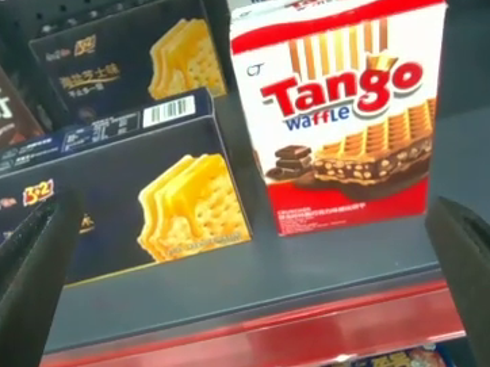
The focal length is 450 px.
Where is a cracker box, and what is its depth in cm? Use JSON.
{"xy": [337, 46], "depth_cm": 20.9}
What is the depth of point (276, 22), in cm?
21.5
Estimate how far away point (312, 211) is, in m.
0.293
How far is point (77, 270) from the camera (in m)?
0.320
